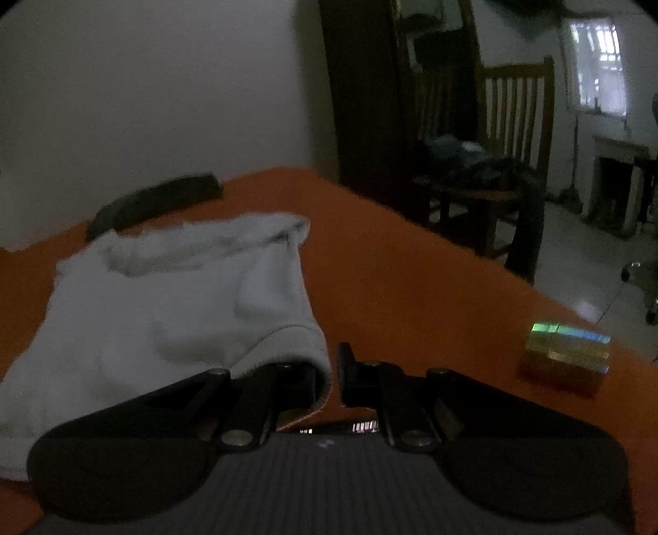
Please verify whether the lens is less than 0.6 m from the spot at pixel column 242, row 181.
No
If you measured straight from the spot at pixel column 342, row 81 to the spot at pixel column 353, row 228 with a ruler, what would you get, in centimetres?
113.0 cm
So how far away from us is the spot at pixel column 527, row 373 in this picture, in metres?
0.258 m
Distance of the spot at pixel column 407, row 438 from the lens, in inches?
2.2 in
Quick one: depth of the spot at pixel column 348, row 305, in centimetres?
40.5 cm
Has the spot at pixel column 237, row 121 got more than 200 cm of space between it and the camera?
No
